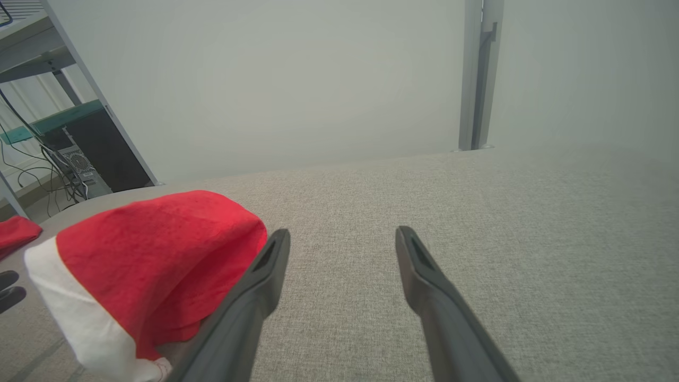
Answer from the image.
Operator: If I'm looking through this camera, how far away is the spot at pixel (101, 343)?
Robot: 0.128m
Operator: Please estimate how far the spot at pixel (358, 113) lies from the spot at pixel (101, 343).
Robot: 0.583m
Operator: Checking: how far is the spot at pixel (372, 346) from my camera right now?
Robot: 0.170m
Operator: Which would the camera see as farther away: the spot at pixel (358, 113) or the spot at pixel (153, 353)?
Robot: the spot at pixel (358, 113)
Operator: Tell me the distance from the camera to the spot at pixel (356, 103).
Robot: 0.609m
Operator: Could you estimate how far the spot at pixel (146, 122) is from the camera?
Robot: 0.703m
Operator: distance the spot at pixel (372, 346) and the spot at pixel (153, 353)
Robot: 0.157m
